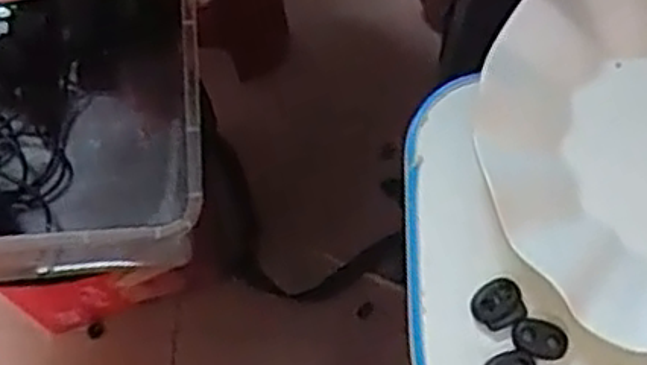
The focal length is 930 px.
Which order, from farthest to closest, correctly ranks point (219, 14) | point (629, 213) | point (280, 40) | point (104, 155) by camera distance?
point (280, 40) → point (219, 14) → point (104, 155) → point (629, 213)

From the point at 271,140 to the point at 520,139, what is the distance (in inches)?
35.01

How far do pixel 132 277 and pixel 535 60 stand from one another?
0.621m

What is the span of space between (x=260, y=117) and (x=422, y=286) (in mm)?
894

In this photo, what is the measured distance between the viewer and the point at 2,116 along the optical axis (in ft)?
2.490

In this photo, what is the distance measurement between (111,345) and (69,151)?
1.263ft

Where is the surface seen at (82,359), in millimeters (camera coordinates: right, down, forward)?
(-276, 202, 1072)

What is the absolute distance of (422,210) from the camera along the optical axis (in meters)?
0.397

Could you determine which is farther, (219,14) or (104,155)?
(219,14)

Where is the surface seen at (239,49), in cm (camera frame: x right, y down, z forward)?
(-10.2, -16.0, 112.6)

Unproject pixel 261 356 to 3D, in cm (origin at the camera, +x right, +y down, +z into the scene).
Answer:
(-7.1, 20.0, 107.9)

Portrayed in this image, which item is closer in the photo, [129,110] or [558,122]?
[558,122]

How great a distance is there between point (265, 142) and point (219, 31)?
234 mm

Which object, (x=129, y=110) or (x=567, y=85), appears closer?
(x=567, y=85)

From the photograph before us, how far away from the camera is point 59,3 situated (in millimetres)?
766

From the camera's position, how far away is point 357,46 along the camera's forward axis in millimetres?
1221

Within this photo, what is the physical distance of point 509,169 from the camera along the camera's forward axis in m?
0.393

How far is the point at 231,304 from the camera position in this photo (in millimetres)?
1079

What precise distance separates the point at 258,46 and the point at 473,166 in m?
0.784

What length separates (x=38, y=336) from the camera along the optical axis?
1.066 meters

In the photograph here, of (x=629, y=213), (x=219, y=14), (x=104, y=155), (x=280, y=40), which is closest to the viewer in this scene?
(x=629, y=213)

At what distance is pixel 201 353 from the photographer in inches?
42.42

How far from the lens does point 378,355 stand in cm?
107.0
